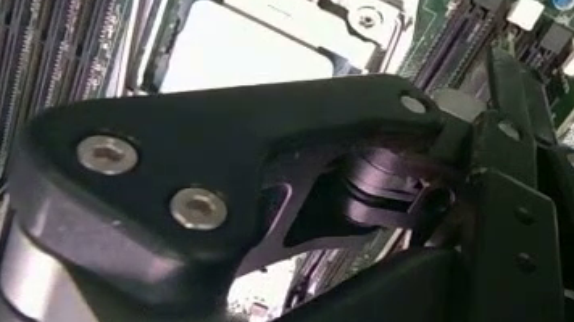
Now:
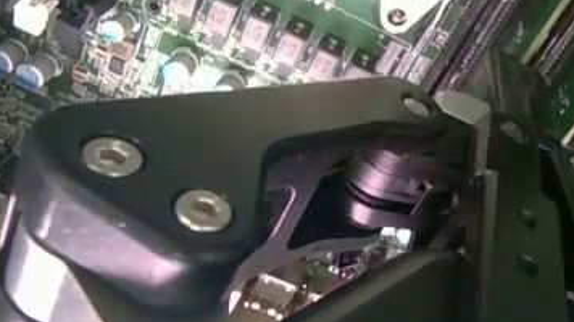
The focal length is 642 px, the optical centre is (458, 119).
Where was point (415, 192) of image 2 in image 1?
moved
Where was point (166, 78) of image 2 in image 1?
hidden
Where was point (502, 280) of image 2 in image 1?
on the gripper
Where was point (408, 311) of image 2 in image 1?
on the gripper
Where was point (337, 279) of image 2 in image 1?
out of view
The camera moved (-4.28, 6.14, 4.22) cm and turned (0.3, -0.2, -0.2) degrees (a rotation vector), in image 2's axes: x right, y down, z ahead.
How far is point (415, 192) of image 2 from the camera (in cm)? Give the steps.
Same point in image 1: it moved, so can't triangulate
Depth ≈ 11.8 cm
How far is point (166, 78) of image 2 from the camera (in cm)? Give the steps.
Same point in image 1: hidden, so can't triangulate
Depth ≈ 18.7 cm
